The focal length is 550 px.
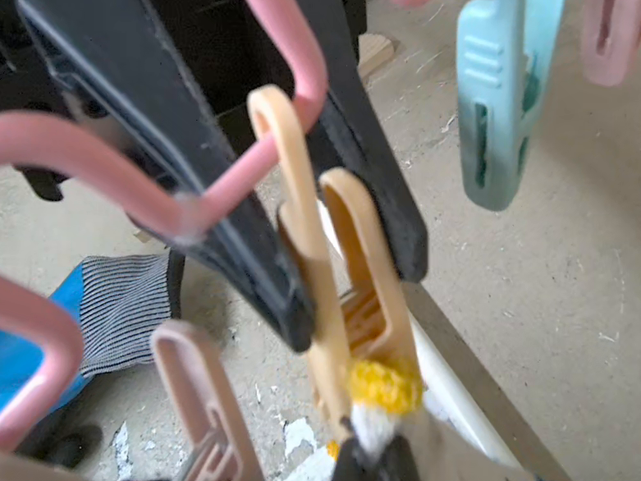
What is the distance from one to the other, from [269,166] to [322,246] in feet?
0.050

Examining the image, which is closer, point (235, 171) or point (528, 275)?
point (235, 171)

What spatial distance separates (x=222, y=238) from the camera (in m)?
0.093

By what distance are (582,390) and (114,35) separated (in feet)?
0.823

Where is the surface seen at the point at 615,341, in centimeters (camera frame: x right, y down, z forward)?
(14.5, 4.5, 26.7)

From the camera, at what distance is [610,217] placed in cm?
29.4

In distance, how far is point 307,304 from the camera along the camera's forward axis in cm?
9.0

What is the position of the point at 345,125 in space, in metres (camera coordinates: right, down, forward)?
(0.005, -0.020, 0.099)

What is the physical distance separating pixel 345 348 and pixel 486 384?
199 mm

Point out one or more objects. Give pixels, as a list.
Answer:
- orange clip (336, 243)

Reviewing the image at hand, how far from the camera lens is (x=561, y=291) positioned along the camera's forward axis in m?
0.287

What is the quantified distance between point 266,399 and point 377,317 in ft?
0.737

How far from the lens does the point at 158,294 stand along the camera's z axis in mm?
330

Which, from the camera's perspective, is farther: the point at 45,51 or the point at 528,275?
the point at 528,275

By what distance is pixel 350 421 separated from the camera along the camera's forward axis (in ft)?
0.335

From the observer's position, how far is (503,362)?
282 millimetres

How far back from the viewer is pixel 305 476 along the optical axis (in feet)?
0.937

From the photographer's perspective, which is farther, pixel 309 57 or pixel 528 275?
pixel 528 275
